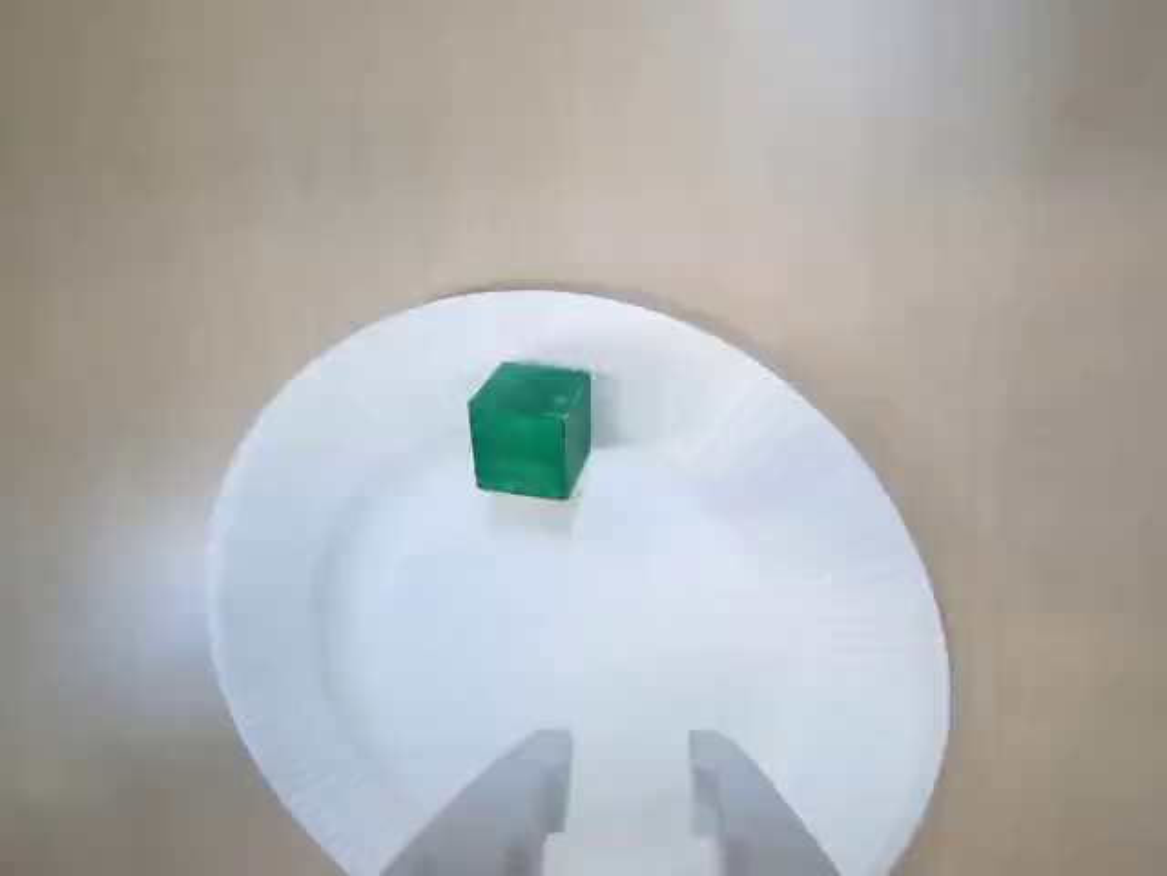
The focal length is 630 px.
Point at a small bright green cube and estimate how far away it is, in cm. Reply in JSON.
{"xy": [529, 427], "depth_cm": 12.7}
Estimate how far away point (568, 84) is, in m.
0.134
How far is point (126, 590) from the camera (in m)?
0.198
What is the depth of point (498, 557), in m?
0.167
